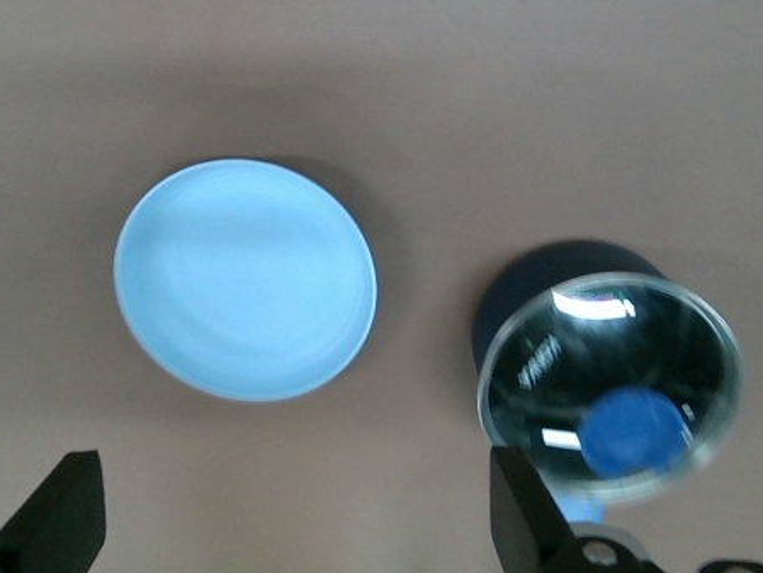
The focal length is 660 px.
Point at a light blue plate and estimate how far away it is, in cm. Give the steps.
Position in the image: (243, 269)
Endpoints: (116, 280), (374, 280)
Size in the image = 374 - 116 = 258 px
True size ≈ 19.7 cm
Depth = focal length * true size / size in the image = 660 * 19.7 / 258 = 50.4 cm
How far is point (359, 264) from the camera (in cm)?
49.4
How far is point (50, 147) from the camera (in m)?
0.496
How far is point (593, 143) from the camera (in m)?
0.467
